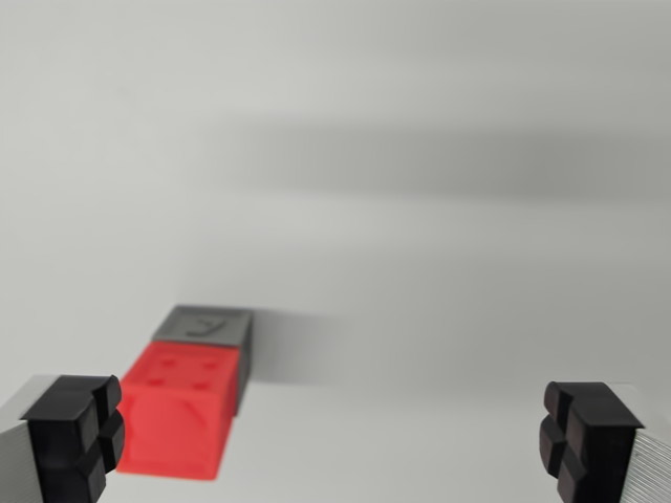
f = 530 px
measured depth of the spot at pixel (x=482, y=203): 358 millimetres
range to the spot at pixel (x=241, y=108): 338 millimetres
the spot at pixel (x=201, y=385) depth (from camera): 282 millimetres
depth reading for the spot at pixel (x=467, y=104): 341 millimetres
3D dist the spot at pixel (x=467, y=104) to the spot at pixel (x=482, y=203): 66 millimetres
more distant of the spot at pixel (x=488, y=349) / the spot at pixel (x=30, y=90): the spot at pixel (x=488, y=349)
spatial distance the spot at pixel (x=201, y=385) to the spot at pixel (x=241, y=108): 172 millimetres
